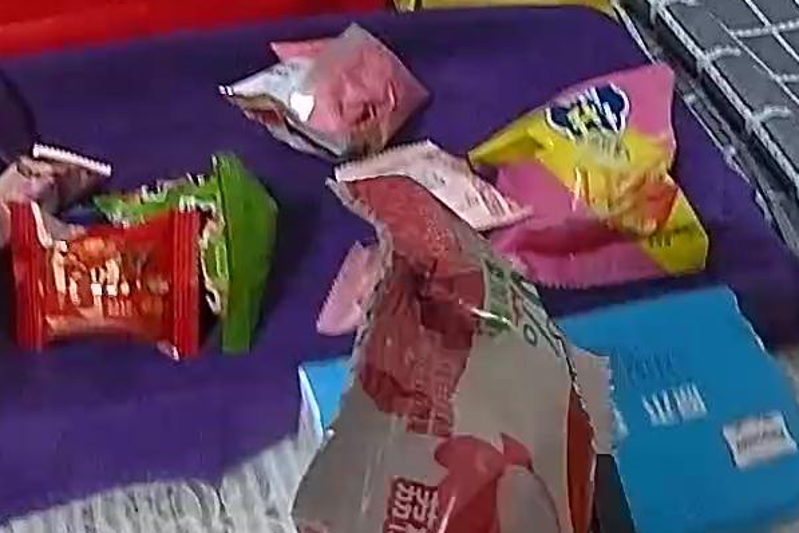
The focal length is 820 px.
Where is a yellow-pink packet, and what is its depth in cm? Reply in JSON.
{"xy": [608, 172], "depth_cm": 32.4}
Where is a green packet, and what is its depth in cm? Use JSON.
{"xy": [240, 239], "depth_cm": 28.0}
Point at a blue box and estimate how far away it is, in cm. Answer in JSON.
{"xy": [701, 426], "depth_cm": 24.3}
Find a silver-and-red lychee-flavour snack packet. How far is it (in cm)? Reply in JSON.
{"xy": [440, 493], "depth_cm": 7.6}
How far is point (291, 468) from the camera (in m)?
0.271
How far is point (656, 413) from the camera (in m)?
0.242
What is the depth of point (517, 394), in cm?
8.7
